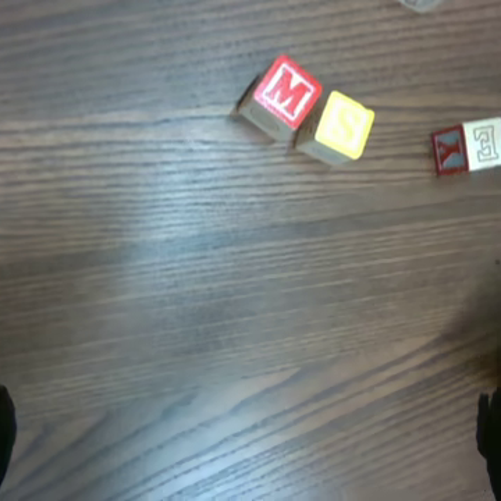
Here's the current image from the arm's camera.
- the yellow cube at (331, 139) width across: 34 millimeters
